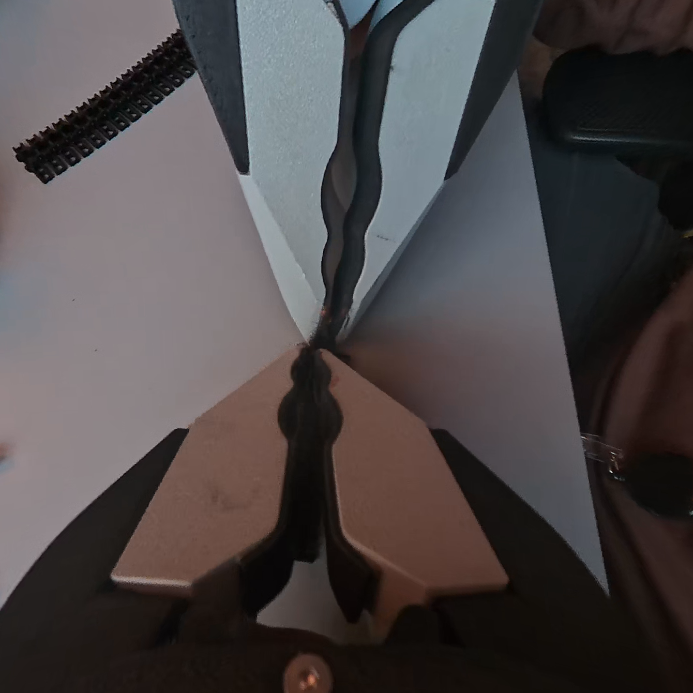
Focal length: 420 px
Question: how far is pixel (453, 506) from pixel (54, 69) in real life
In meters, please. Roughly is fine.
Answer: 0.24 m

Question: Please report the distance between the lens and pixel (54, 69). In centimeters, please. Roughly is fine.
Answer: 19 cm

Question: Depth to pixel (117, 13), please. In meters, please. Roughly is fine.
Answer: 0.21 m

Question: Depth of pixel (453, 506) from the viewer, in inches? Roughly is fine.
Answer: 3 in

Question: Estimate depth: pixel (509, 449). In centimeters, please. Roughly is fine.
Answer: 16 cm

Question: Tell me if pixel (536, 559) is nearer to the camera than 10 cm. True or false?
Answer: True

